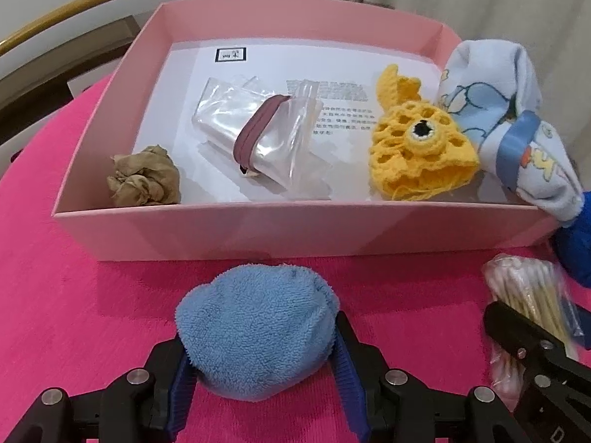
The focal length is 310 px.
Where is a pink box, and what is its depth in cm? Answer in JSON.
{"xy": [322, 227], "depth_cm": 12.7}
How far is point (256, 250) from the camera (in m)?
0.143
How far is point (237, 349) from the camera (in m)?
0.088
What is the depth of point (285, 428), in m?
0.115
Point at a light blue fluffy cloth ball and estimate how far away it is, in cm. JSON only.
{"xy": [256, 330], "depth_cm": 9.0}
